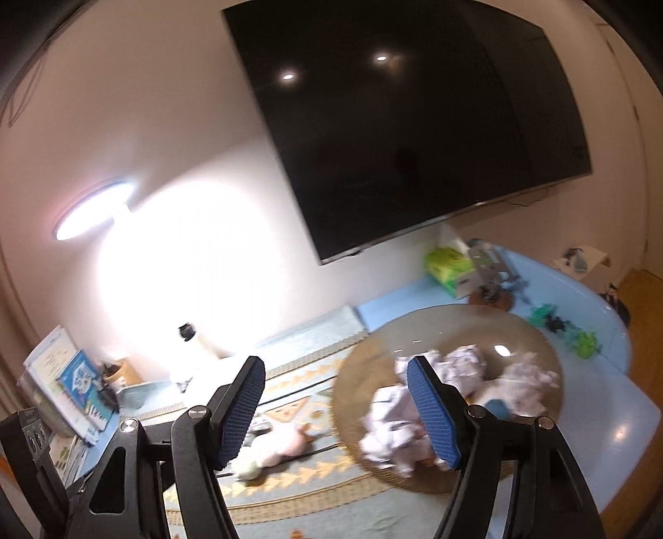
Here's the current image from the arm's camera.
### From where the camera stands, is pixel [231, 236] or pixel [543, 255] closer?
pixel [231, 236]

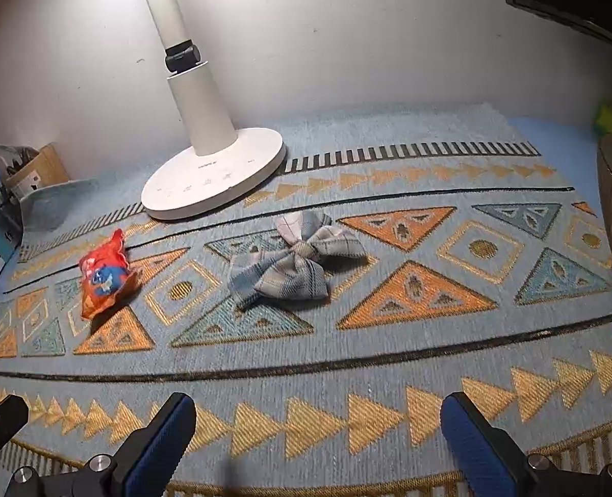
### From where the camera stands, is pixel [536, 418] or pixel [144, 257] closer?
pixel [536, 418]

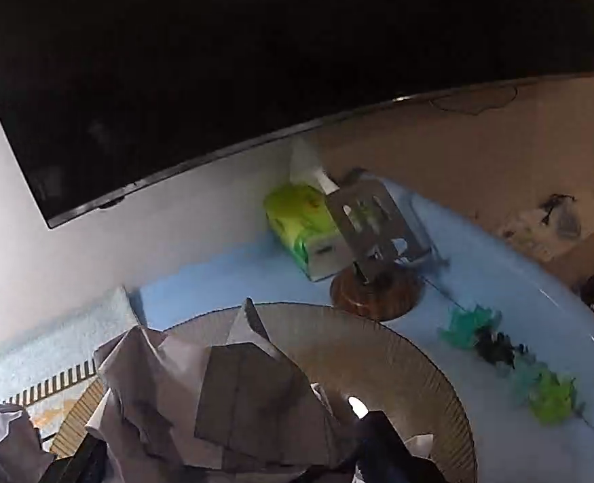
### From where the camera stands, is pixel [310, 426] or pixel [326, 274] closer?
pixel [310, 426]

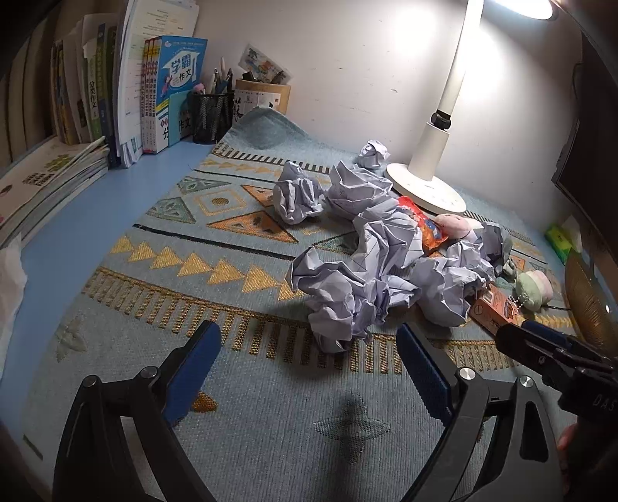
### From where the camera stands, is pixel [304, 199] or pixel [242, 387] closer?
pixel [242, 387]

